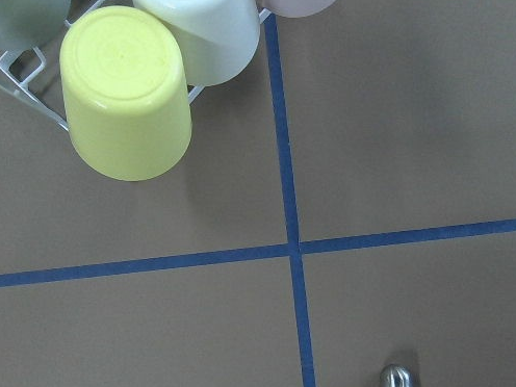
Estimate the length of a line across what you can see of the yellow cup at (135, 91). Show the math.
True size ≈ 6.1 cm
Edges: (64, 102), (186, 84)
Size in the image = √((186 − 64)² + (102 − 84)²) = 123 px
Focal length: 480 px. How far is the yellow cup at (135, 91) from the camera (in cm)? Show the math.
Distance = focal length × true size / size in the image = 480 × 6.1 / 123 = 23.8 cm
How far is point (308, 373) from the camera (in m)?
0.383
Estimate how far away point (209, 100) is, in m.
0.384
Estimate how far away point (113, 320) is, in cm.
38.3
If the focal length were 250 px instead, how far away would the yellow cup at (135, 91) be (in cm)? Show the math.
Distance = focal length × true size / size in the image = 250 × 6.1 / 123 = 12.4 cm
